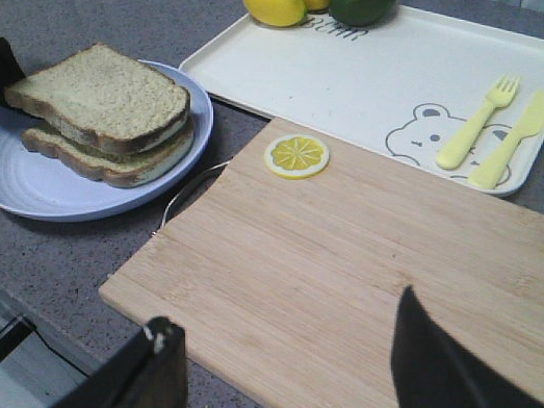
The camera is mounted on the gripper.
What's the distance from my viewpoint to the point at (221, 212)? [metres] 0.423 m
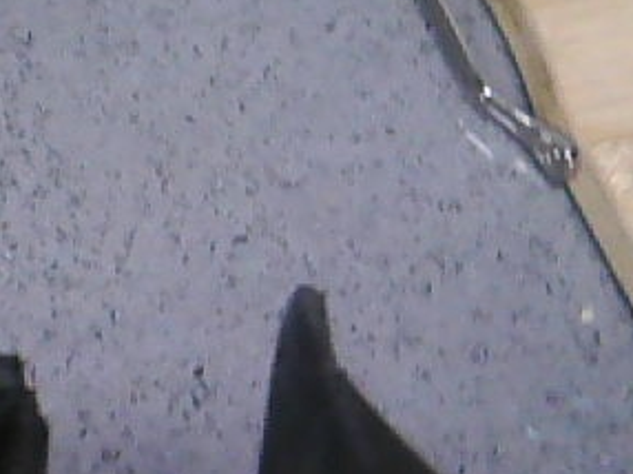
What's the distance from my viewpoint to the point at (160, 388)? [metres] 0.274 m
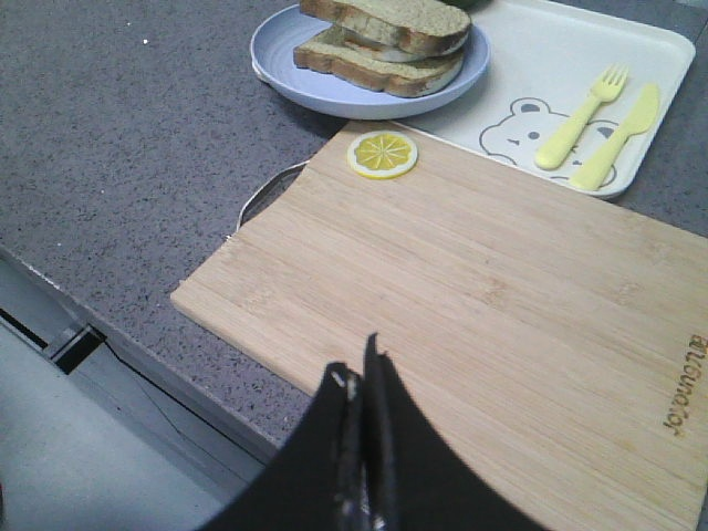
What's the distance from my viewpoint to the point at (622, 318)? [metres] 0.345 m
